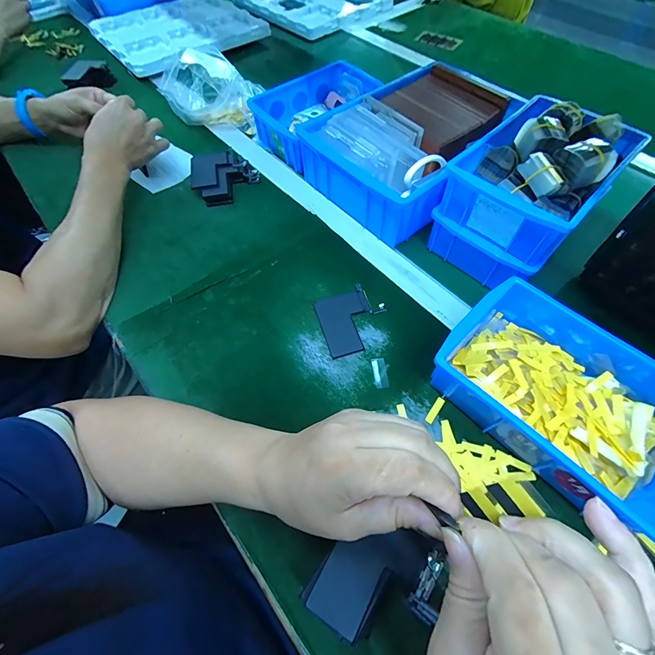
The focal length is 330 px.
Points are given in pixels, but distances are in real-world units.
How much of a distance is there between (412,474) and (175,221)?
46.7cm

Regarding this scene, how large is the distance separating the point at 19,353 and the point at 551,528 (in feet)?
1.537

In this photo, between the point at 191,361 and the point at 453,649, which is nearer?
the point at 453,649

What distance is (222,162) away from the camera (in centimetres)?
49.7

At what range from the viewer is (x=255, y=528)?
28.0cm

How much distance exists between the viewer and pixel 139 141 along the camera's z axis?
0.444m

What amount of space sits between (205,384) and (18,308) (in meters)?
0.193

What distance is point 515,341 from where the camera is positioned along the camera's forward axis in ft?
1.107

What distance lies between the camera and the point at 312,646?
241 millimetres

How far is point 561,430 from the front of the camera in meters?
0.291

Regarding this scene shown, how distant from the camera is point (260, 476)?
202mm

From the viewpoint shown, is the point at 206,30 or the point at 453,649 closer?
the point at 453,649

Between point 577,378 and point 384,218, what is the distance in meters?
0.270

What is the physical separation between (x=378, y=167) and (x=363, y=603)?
453 mm

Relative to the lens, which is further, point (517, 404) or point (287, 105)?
point (287, 105)

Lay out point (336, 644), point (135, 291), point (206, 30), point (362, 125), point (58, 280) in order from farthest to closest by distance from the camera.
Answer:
point (206, 30)
point (362, 125)
point (135, 291)
point (58, 280)
point (336, 644)

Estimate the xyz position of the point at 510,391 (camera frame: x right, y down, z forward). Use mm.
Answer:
(173, 60, 309)

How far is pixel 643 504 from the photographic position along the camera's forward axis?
253mm

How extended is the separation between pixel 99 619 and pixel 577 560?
0.237 metres

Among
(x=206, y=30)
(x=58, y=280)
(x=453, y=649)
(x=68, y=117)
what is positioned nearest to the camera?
(x=453, y=649)

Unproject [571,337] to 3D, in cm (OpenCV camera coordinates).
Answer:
(24.9, 1.0, 33.4)

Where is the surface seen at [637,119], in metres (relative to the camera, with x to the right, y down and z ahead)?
(0.659, -0.442, 0.697)

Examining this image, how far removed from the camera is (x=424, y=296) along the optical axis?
0.400m
